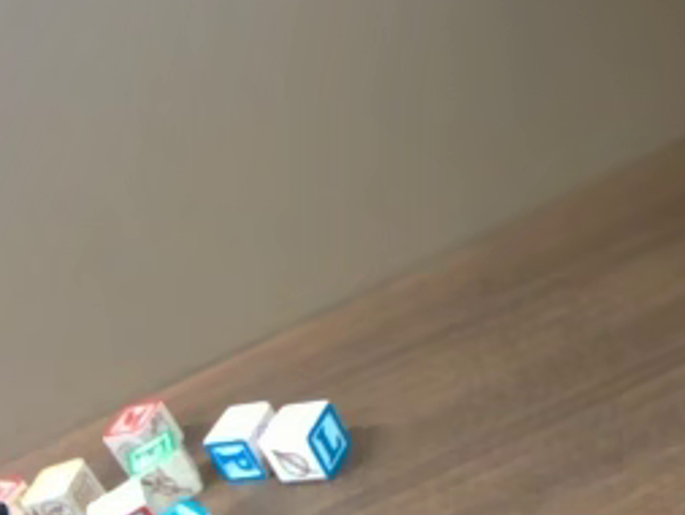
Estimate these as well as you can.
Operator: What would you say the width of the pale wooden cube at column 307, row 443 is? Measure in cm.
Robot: 4.5
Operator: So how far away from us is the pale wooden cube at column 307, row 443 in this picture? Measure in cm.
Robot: 45.0
